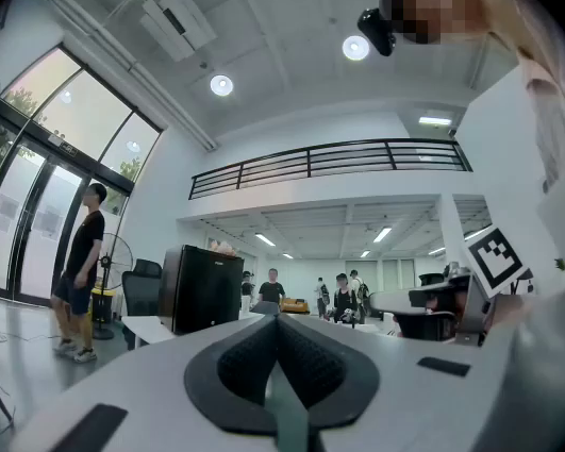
The spot at (366, 253) from the spot at (166, 144), distance in metres? Answer: The distance from the spot at (366, 253) to the spot at (166, 144) is 7.49 m.
Would the spot at (133, 232) be farther from the viewpoint than the spot at (366, 253)? Write 1 for yes and 0 for no. Answer: 0
At what distance from the camera does the spot at (143, 245) appear in metres? Answer: In camera coordinates, the spot at (143, 245) has a depth of 2.64 m.
please estimate depth for the spot at (406, 322)
Report lengths in metres. Answer: The distance from the camera to the spot at (406, 322) is 0.16 m.
Is the spot at (365, 268) nearer to the camera than the spot at (282, 231), or the other way round? Answer: Between the spot at (282, 231) and the spot at (365, 268), the lens is nearest to the spot at (282, 231).
Along the viewing direction, how far away is the spot at (166, 144) in metres? Answer: By my estimate, the spot at (166, 144) is 3.21 m from the camera.
The spot at (406, 322) is how far from the spot at (133, 232) in metres? Answer: The estimated distance from the spot at (406, 322) to the spot at (133, 232) is 3.91 m.
